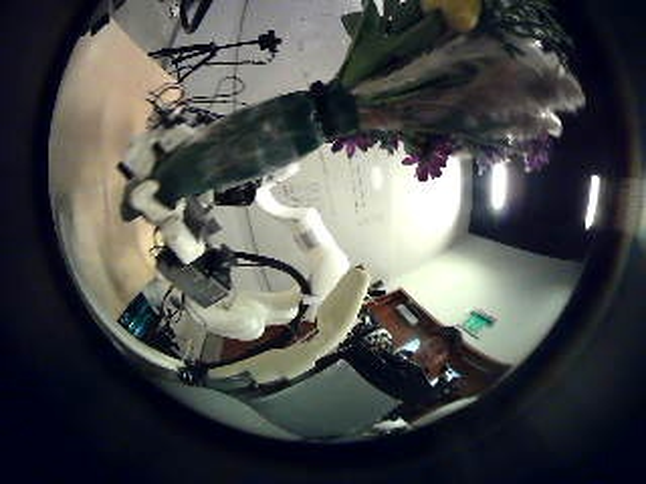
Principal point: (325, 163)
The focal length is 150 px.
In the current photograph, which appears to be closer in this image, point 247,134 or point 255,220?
point 247,134

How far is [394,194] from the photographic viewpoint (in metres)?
1.30

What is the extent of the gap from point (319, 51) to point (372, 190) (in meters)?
1.29

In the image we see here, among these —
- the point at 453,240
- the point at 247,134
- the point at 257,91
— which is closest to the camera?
the point at 247,134

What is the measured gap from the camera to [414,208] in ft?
4.46

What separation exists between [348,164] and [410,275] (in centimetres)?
149.7

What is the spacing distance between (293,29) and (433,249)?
2.81 m

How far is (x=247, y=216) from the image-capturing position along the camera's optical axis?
41.96 inches

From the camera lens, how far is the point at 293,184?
43.54 inches

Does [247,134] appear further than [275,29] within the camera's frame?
No

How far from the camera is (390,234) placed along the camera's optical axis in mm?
1301

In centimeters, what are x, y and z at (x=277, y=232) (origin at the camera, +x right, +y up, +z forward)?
(-38.0, -55.3, 112.4)

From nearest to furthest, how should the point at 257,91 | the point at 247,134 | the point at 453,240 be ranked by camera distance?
the point at 247,134 < the point at 257,91 < the point at 453,240

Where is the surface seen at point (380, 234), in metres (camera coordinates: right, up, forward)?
(0.505, -0.654, 1.276)

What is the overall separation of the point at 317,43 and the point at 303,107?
1.51 metres

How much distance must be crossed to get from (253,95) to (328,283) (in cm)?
122.1

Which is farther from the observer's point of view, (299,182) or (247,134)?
(299,182)

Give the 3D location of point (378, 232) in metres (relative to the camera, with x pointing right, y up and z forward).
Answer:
(0.481, -0.629, 1.270)

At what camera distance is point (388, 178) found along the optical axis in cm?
127.7

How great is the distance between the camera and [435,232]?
145.4cm

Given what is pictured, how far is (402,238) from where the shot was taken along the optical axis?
1.34 metres

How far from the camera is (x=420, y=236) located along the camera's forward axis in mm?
1401

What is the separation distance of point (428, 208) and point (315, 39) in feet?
6.64
